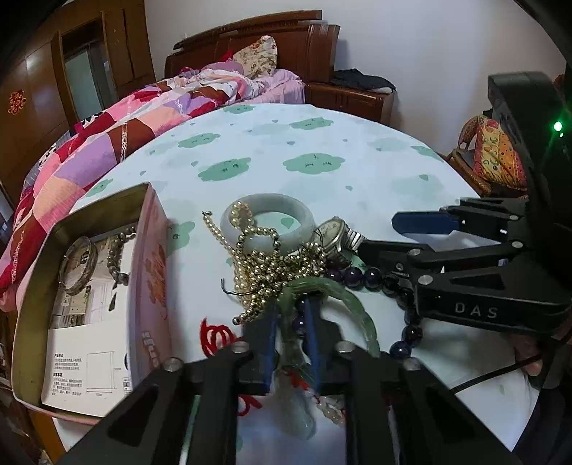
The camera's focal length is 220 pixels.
Figure out whether the metal watch @ (336, 236) or the surface at (223, 141) is nearer the camera. Between the surface at (223, 141) and the metal watch @ (336, 236), the one closer to the camera is the metal watch @ (336, 236).
Is the patchwork quilt @ (124, 124) out past 110 centimetres from the camera? Answer yes or no. No.
What's the depth of the surface at (323, 80) in this frame? The depth of the surface at (323, 80) is 125.1 centimetres.
Which sits closer to the camera, the open pink tin @ (150, 272) or the surface at (436, 83), in this frame? Of the open pink tin @ (150, 272) and the surface at (436, 83), the one in front from the camera's view is the open pink tin @ (150, 272).
camera to the surface at (322, 69) distance pls The surface at (322, 69) has a depth from the camera of 120.5 centimetres.
depth from camera for the surface at (451, 137) The surface at (451, 137) has a depth from the camera of 121.7 centimetres.
